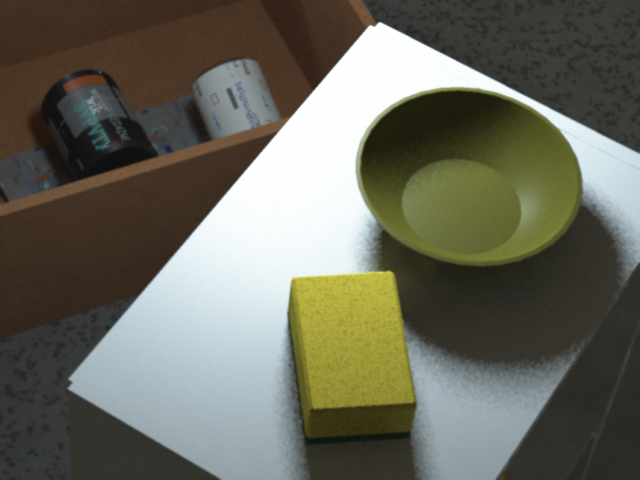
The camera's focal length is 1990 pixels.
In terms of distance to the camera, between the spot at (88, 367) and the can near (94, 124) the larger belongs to the can near (94, 124).
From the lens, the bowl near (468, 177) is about 3.9 ft away.
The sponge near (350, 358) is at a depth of 3.5 ft.
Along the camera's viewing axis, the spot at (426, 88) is 4.0 ft out.
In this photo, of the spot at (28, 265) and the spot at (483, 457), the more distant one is the spot at (28, 265).
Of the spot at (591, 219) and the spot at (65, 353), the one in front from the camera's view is the spot at (591, 219).
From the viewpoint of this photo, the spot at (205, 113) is 5.8 ft away.
